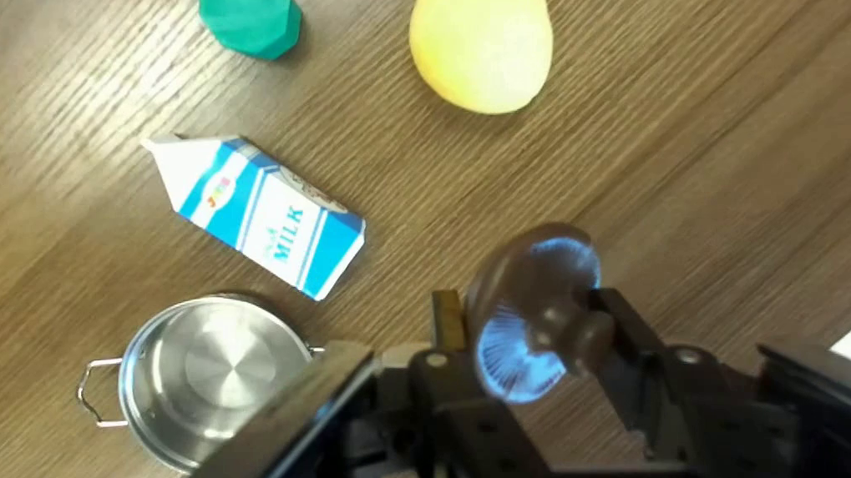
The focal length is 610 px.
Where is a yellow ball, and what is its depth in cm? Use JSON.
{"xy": [480, 32], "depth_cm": 24.8}
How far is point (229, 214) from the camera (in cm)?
27.4
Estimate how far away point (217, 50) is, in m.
0.30
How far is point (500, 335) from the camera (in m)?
0.15
